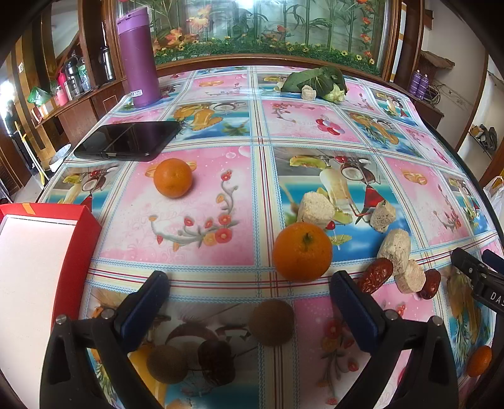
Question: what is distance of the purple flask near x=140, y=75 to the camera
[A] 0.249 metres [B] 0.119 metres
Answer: A

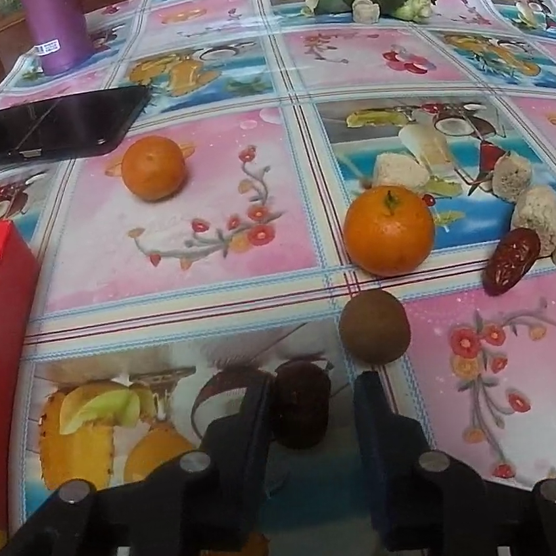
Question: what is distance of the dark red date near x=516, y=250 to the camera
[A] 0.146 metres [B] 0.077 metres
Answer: A

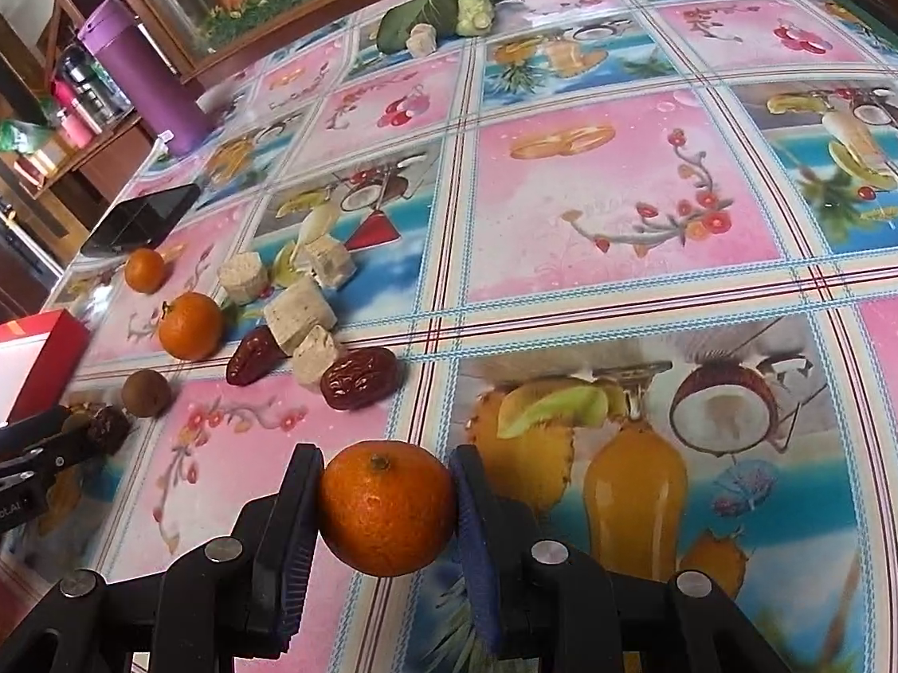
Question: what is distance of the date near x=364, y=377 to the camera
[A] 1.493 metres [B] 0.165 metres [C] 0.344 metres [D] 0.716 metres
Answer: B

